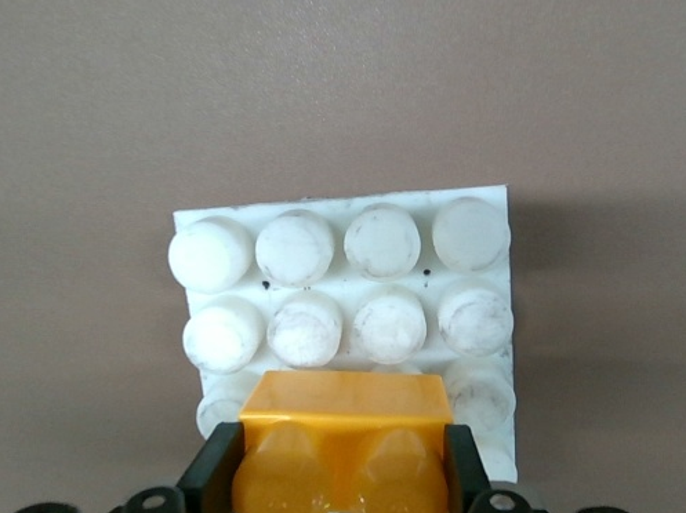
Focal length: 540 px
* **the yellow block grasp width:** 5cm.
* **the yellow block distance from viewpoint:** 15cm.
